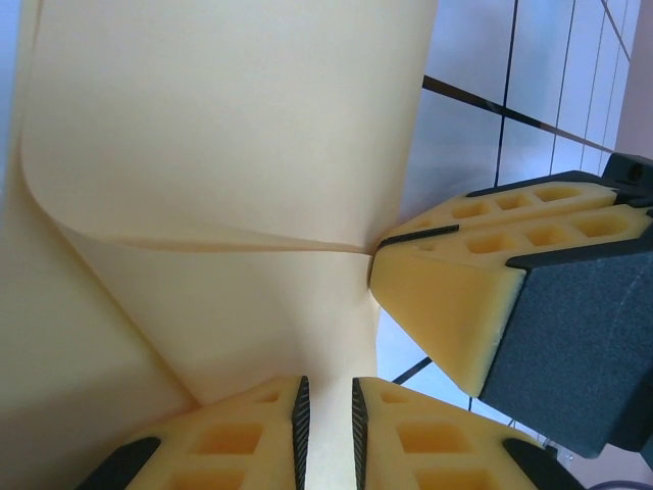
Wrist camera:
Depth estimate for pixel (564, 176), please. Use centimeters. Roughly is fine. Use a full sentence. Relative to the camera, pixel (564, 176) sits at a depth of 12 centimeters.
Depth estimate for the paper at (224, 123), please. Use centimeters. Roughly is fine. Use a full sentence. Relative to the camera, the paper at (224, 123) sits at a depth of 7 centimeters.
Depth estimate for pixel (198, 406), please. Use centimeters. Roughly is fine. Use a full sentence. Relative to the camera, pixel (198, 406) sits at a depth of 8 centimeters.
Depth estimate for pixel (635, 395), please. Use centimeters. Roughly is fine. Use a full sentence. Relative to the camera, pixel (635, 395) sits at a depth of 9 centimeters.
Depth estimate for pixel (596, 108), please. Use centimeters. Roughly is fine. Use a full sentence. Relative to the camera, pixel (596, 108) sits at a depth of 35 centimeters.
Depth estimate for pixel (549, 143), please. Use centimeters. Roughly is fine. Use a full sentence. Relative to the camera, pixel (549, 143) sits at a depth of 25 centimeters.
